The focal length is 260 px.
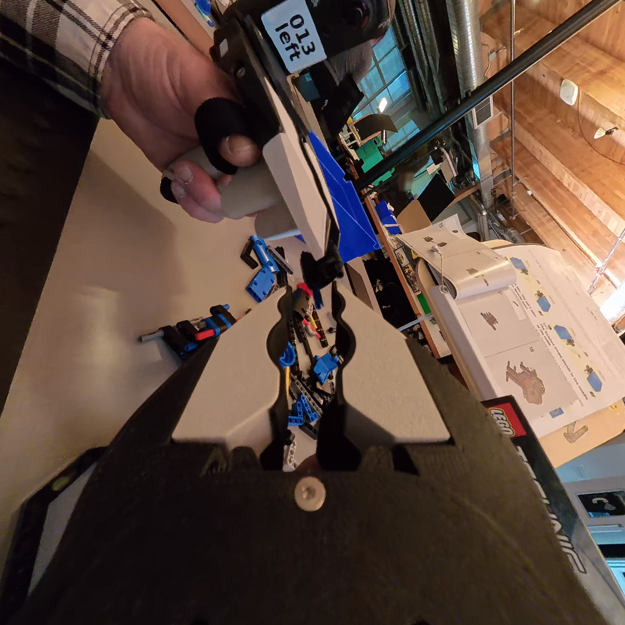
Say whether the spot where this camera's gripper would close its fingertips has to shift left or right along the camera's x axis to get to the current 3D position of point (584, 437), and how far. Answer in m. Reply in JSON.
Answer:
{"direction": "right", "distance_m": 0.377}

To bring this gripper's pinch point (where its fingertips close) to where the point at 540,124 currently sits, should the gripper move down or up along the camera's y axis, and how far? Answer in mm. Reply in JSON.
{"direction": "up", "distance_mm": 3143}

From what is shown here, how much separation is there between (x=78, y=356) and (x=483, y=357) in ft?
1.391

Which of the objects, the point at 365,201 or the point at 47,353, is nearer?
the point at 47,353

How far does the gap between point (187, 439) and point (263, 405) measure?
0.019 m

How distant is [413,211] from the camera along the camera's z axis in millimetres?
2158

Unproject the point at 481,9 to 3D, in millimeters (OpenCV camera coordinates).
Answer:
(2614, -4697, 4062)

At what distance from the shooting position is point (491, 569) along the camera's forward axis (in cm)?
4.1

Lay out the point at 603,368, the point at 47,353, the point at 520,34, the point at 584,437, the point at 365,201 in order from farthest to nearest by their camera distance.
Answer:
1. the point at 520,34
2. the point at 365,201
3. the point at 603,368
4. the point at 584,437
5. the point at 47,353

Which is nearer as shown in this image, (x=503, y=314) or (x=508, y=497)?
(x=508, y=497)

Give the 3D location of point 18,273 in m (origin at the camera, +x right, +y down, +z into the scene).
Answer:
(-0.149, -0.020, 0.133)

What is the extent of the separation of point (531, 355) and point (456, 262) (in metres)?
0.176

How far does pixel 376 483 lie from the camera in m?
0.051

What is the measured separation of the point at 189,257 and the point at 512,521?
275 millimetres

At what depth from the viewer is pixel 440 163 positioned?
2.144 metres

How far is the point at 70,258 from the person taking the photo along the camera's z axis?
0.170 m

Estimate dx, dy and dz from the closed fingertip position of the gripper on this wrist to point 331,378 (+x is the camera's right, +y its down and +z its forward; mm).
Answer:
(26, 106, 212)

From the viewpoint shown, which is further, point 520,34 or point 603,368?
point 520,34

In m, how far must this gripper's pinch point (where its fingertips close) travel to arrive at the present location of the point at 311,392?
0.188

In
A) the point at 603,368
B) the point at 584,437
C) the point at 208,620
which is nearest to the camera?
the point at 208,620

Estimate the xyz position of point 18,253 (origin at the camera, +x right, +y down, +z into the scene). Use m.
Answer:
(-0.152, -0.031, 0.136)

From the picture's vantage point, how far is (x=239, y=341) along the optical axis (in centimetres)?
9.2

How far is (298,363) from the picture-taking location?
0.312 meters

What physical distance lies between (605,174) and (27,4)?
582.6 cm

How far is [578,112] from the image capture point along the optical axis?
3664mm

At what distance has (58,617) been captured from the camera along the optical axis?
0.037m
